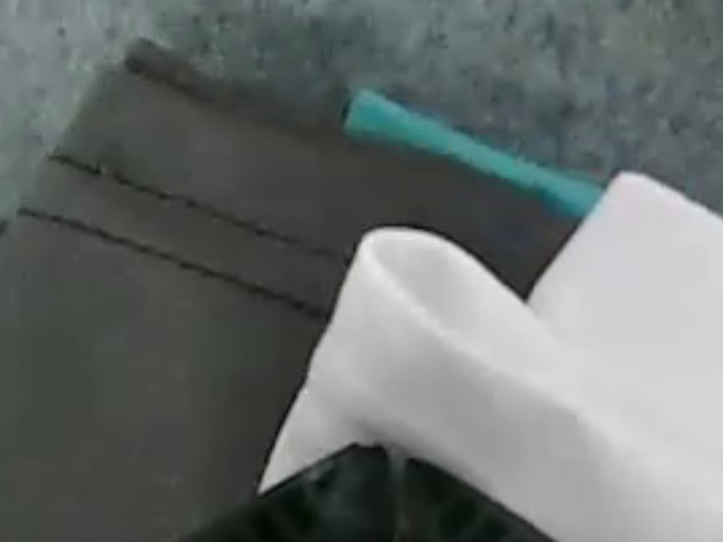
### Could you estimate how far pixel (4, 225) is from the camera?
Roughly 15.8 centimeters from the viewpoint.

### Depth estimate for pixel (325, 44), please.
16.3 centimeters.

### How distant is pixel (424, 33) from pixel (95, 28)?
It comes to 4.3 centimeters.

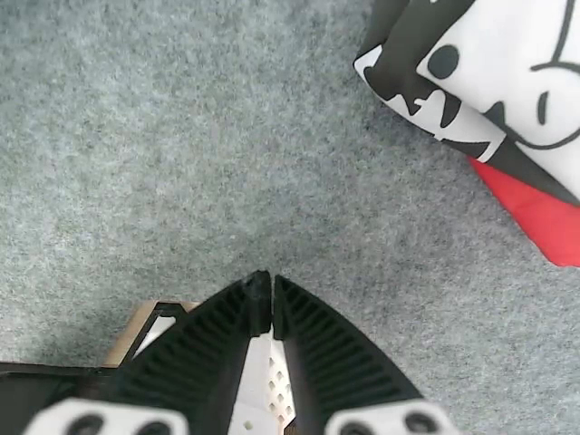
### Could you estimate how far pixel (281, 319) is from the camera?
Roughly 11.9 centimeters from the viewpoint.

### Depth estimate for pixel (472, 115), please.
14.9 centimeters.

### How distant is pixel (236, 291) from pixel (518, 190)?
It comes to 12.8 centimeters.

